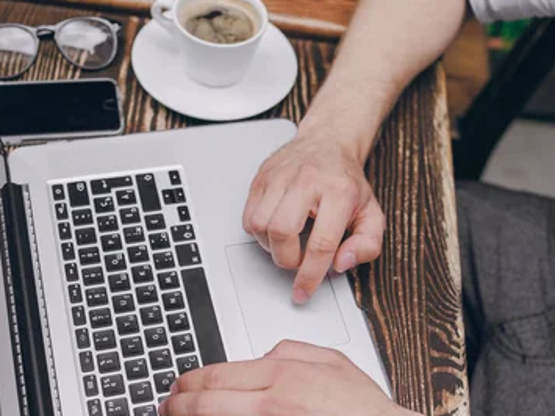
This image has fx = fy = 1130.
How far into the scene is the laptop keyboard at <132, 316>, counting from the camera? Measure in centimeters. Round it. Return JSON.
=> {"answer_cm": 90}
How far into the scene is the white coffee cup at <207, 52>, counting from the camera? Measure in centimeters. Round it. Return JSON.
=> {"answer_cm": 98}
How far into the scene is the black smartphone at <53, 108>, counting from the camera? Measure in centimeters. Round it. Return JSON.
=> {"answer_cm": 98}
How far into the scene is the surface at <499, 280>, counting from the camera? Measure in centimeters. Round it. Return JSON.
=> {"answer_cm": 117}
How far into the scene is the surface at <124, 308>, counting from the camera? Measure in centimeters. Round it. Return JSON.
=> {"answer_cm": 90}
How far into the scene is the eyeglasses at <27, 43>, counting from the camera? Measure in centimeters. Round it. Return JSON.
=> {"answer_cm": 102}
